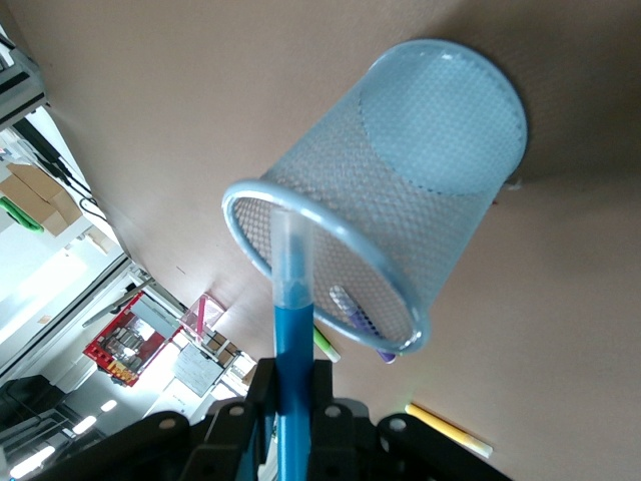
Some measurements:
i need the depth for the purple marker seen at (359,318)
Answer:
About 17.3 centimeters.
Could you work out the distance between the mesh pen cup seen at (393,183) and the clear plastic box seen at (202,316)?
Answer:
About 99.4 centimeters.
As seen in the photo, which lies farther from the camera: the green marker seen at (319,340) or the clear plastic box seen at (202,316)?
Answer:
The clear plastic box.
